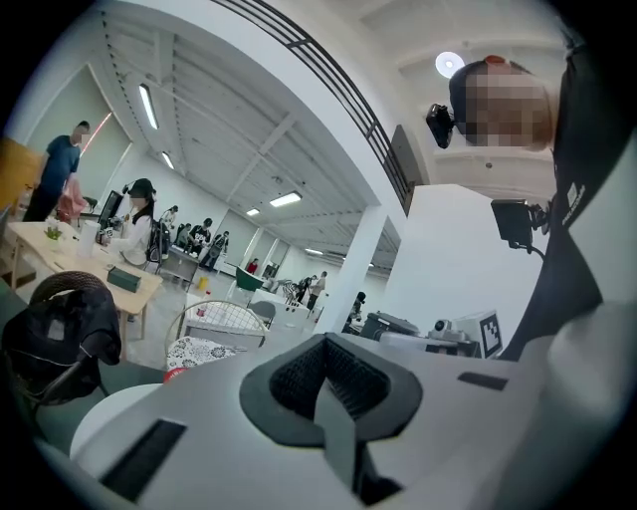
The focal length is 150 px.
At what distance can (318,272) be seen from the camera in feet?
19.026

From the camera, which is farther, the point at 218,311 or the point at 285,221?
the point at 285,221

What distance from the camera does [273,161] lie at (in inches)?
87.41

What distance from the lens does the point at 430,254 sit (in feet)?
6.544

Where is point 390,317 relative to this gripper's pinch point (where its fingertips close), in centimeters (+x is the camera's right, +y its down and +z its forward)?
(78.2, 63.5, 142.1)

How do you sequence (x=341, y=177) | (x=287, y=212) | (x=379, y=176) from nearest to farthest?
(x=379, y=176) < (x=341, y=177) < (x=287, y=212)

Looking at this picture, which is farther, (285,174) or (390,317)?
(285,174)

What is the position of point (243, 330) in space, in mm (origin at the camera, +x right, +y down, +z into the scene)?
(-613, 592, 1051)

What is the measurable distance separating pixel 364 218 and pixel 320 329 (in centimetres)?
152.5

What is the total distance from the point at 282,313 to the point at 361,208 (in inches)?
115.17

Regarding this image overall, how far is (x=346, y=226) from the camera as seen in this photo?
11.292 ft

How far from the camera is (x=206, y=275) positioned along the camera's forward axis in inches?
152.20

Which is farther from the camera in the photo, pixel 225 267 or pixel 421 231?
pixel 225 267

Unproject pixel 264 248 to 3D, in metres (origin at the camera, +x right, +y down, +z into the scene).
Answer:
(-2.048, -0.275, 5.291)

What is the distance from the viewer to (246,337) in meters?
1.081

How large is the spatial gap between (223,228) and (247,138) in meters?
3.593

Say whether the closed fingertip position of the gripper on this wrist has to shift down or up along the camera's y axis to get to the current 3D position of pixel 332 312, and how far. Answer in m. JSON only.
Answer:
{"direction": "down", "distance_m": 0.597}

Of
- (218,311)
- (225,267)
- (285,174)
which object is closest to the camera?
(218,311)

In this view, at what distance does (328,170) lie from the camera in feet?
6.553

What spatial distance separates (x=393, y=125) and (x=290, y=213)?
3334 mm

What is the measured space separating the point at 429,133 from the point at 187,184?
7277 millimetres

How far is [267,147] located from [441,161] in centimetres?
487.4

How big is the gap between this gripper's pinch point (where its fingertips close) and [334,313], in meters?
1.658

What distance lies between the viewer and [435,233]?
2.041 meters

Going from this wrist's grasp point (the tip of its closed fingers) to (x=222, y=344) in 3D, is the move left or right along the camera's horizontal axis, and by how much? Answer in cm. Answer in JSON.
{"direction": "left", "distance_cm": 75.8}

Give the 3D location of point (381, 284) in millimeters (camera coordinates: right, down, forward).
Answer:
(1950, 902, 4533)

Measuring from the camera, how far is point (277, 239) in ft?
17.812
